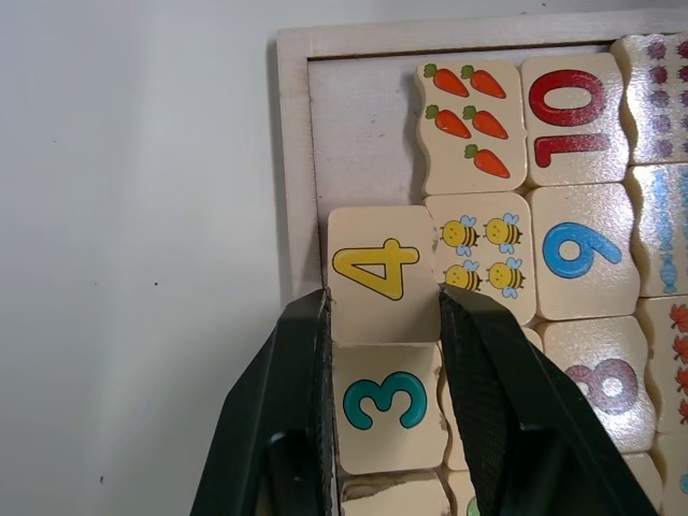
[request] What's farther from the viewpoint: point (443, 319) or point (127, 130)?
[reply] point (127, 130)
